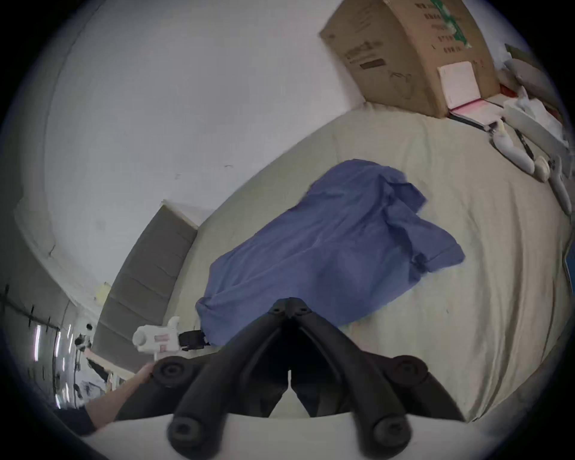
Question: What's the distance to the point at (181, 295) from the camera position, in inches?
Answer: 27.4 in or so.

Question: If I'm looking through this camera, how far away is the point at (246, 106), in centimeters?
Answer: Its depth is about 77.1 cm.

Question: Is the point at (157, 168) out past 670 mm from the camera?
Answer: yep

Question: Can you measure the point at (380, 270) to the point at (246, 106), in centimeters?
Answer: Straight line: 99.8 cm.

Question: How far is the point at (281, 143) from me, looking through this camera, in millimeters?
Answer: About 933 mm from the camera.

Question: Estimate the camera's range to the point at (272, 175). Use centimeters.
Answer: Its depth is about 81.1 cm.

